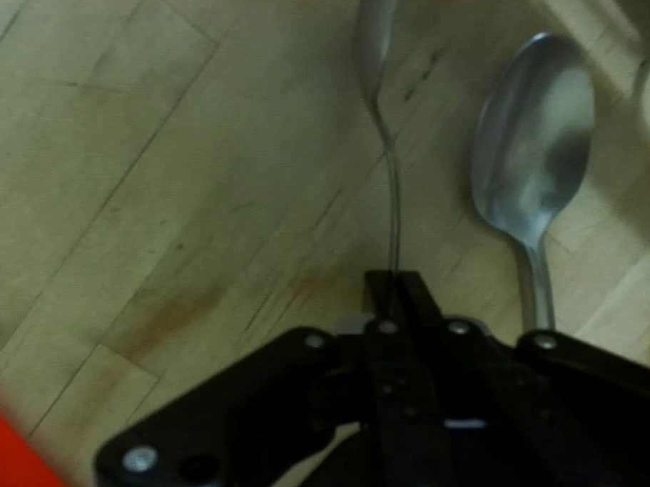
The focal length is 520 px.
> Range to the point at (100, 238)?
157 mm
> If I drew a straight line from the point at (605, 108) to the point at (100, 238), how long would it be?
171 mm
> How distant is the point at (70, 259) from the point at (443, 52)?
132 mm
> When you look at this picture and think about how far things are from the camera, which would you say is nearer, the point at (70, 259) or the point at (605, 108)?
the point at (70, 259)
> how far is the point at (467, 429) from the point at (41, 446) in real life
144 mm
